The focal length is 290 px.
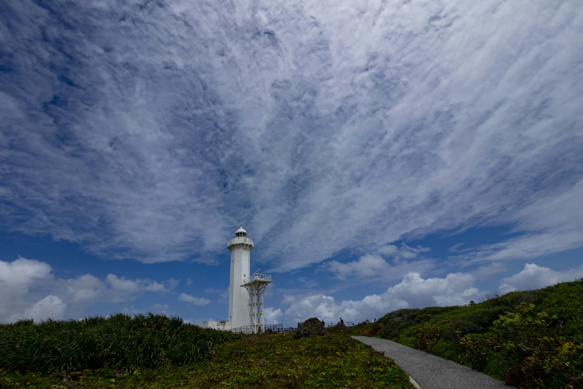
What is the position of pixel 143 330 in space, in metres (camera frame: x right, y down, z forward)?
(-7.89, 7.27, 15.50)

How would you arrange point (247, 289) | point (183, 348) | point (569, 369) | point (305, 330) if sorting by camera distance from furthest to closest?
point (247, 289)
point (305, 330)
point (183, 348)
point (569, 369)

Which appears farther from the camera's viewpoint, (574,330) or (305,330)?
(305,330)

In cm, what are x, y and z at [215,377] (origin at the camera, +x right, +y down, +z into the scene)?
(-286, 686, 1088)

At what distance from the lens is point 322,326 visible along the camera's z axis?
23.2 metres

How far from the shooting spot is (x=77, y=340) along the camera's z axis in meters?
12.6

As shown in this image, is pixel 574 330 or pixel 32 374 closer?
pixel 574 330

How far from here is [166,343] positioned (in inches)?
588

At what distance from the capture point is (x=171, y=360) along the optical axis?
1393cm

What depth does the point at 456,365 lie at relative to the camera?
1118 cm

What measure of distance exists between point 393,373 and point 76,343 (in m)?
12.9

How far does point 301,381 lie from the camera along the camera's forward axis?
10.1 m

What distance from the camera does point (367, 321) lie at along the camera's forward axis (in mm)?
35031

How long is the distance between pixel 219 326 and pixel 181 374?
29269mm

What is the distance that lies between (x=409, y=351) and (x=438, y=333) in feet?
6.20

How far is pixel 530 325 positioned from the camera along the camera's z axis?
10156 millimetres

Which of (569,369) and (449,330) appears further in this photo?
(449,330)

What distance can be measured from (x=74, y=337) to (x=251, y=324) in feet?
98.0

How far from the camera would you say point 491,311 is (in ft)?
42.9

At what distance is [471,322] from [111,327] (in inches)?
688

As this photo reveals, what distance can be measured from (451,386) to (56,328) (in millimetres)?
18715

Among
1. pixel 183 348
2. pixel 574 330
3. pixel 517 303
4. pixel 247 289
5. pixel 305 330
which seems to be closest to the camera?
pixel 574 330

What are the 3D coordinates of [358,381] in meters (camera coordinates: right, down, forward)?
(2.17, 6.09, 9.46)
